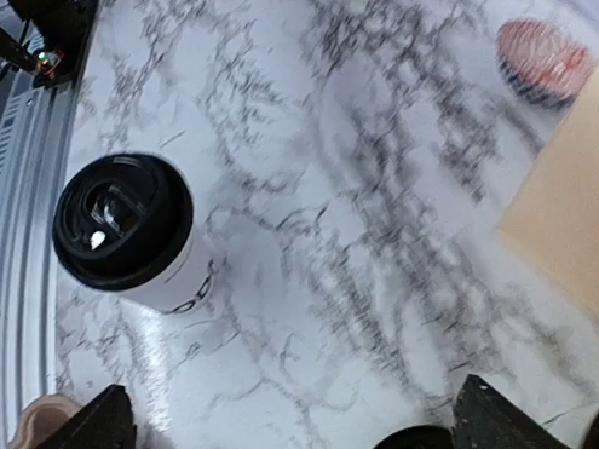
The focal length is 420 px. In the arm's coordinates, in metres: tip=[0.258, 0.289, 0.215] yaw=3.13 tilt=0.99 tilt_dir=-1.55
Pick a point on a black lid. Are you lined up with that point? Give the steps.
Black lid: at (124, 213)
Going straight down, the gripper lands at: (307, 419)
Error right in the image ≈ -0.096 m
Error up in the image ≈ 0.102 m
Image right, in the arm's axes = (cos(yaw), sin(yaw)) = (cos(3.13), sin(3.13)) = (-1.000, 0.012)
Image up, in the arm's axes = (-sin(yaw), cos(yaw)) = (-0.012, -1.000)
Move = error right × image right + error up × image up = -0.096 × (-1.000, 0.012) + 0.102 × (-0.012, -1.000) = (0.095, -0.103) m
New position = tip + move = (0.258, 0.289) + (0.095, -0.103) = (0.353, 0.186) m
Length of the move = √(0.095² + (-0.103)²) = 0.140 m
Lined up (within 0.02 m)? 0.140 ≥ 0.02, so no
